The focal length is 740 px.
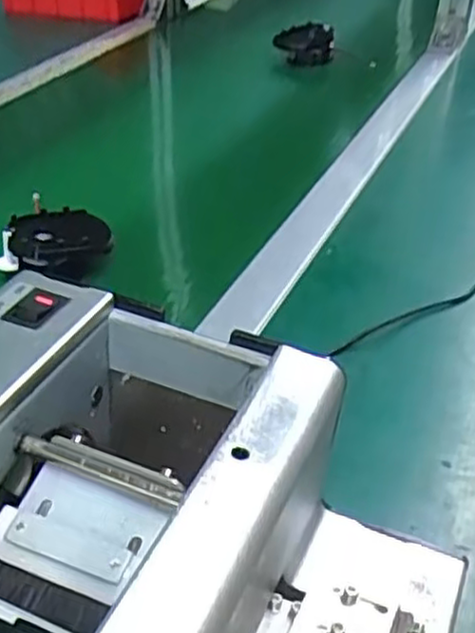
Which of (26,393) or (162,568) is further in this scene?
(26,393)

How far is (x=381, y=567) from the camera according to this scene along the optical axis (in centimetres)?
24.8

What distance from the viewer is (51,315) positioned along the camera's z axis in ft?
0.78

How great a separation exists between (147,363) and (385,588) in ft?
0.36

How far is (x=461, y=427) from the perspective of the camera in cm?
42.8

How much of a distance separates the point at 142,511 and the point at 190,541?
0.03m

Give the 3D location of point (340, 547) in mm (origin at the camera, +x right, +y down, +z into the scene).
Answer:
(36, 80, 253)

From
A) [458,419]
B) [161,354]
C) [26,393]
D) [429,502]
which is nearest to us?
[26,393]

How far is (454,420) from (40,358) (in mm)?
285

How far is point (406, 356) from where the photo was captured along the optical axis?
47.3 cm

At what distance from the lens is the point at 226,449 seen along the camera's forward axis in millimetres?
196

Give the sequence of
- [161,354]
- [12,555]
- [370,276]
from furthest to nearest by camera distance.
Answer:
[370,276] → [161,354] → [12,555]

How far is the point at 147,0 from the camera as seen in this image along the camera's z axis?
1.15 m

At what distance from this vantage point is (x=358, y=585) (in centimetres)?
24.1

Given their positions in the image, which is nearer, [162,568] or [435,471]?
[162,568]

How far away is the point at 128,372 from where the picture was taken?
0.854ft

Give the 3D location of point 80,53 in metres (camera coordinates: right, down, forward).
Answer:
(-0.197, -0.322, 0.959)

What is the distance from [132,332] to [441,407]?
9.83 inches

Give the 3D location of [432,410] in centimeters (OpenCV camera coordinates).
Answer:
(11.3, 5.6, 44.0)

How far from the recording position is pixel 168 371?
25.3 cm

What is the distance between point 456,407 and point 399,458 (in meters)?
0.06

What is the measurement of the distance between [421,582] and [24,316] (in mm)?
157

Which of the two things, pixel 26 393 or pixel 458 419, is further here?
pixel 458 419
